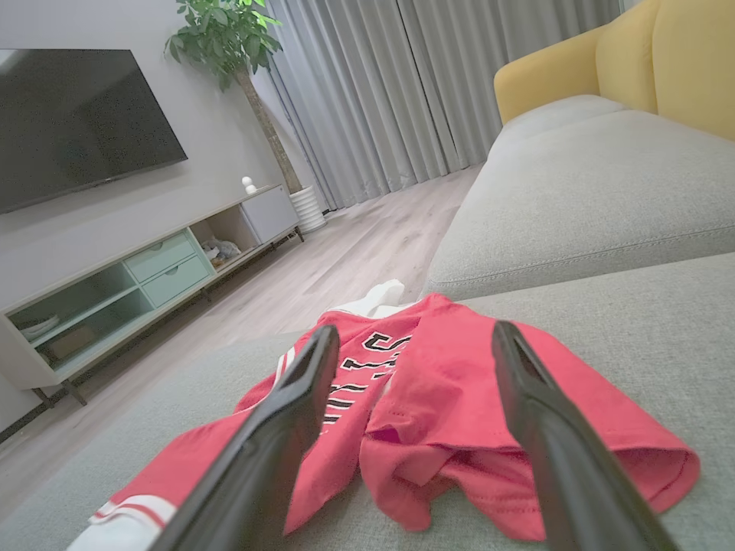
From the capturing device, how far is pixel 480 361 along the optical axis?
23.2cm

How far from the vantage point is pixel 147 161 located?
2.472m

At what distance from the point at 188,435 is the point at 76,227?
2.324m

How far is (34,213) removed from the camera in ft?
6.573

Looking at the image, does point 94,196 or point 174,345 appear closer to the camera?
point 174,345

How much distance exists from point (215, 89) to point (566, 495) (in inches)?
143.14

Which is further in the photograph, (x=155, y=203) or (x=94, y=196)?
(x=155, y=203)

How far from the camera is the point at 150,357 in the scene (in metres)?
1.999

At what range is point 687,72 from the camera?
2.844ft

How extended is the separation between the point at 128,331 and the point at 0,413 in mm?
606

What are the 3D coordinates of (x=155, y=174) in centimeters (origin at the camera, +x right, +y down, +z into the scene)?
(-133.1, -63.4, 258.6)

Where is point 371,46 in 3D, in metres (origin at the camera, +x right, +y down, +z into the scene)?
(0.046, -1.929, 3.340)

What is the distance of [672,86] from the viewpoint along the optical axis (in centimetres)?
98.4

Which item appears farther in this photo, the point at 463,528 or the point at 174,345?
the point at 174,345

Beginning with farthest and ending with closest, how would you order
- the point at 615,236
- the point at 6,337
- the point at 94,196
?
the point at 94,196 → the point at 6,337 → the point at 615,236

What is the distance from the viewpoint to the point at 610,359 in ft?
0.737

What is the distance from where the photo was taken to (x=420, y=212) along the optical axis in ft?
8.302

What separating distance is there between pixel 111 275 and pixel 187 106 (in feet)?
4.806

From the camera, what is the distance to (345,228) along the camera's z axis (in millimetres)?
3019

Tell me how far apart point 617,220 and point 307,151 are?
376.9 cm

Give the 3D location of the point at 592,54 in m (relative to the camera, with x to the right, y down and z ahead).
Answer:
(1.274, -1.261, 2.088)

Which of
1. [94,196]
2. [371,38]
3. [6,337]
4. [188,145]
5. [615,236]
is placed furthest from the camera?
[371,38]
